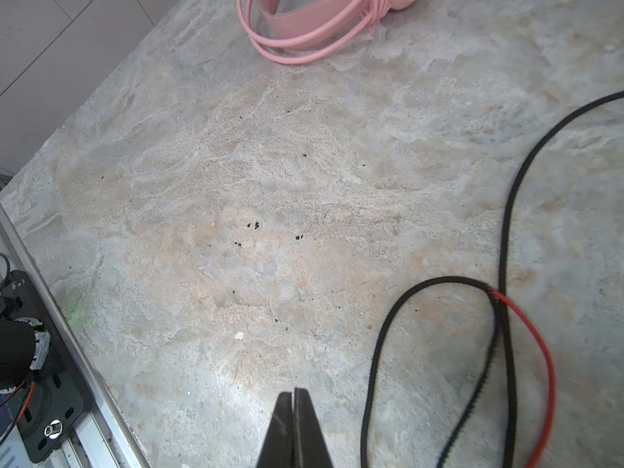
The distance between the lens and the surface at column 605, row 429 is 182 mm.
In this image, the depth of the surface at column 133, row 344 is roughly 252 mm.
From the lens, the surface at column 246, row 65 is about 352 mm away.
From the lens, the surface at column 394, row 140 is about 279 mm away.
